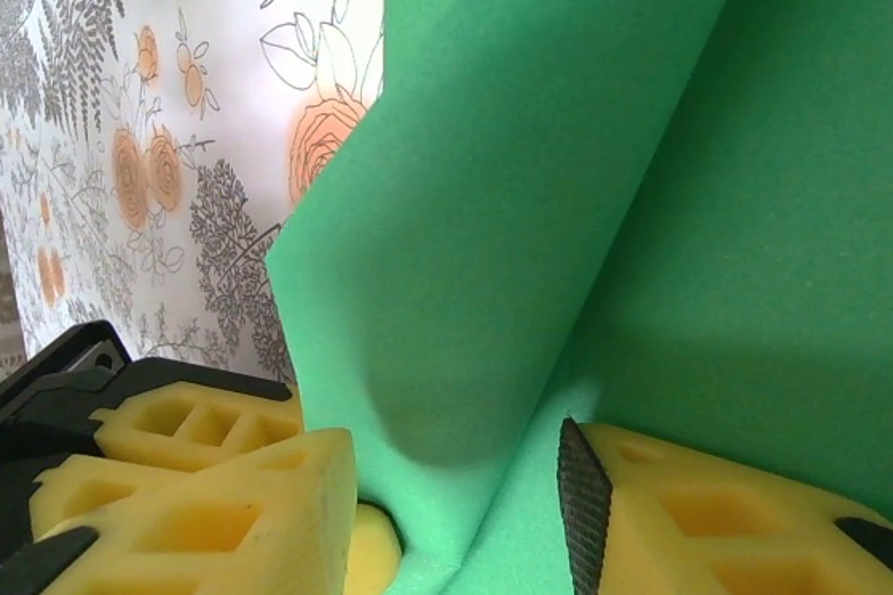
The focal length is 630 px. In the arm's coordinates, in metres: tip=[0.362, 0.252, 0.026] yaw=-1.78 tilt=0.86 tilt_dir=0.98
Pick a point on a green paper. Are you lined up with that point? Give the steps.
Green paper: pixel (772, 319)
Spot straight below the gripper: (467, 452)
Error right in the image ≈ 0.037 m
Error up in the image ≈ 0.025 m
Image right, in the arm's axes = (cos(yaw), sin(yaw)) = (cos(-1.78), sin(-1.78)) = (-0.208, -0.978)
Image up, in the arm's axes = (-sin(yaw), cos(yaw)) = (0.978, -0.208)
Move = error right × image right + error up × image up = 0.037 × (-0.208, -0.978) + 0.025 × (0.978, -0.208) = (0.017, -0.041) m
New position = tip + move = (0.362, 0.252) + (0.017, -0.041) = (0.379, 0.211) m
Distance to move = √(0.017² + (-0.041)²) = 0.044 m
Lined up (within 0.02 m)? 0.044 ≥ 0.02, so no
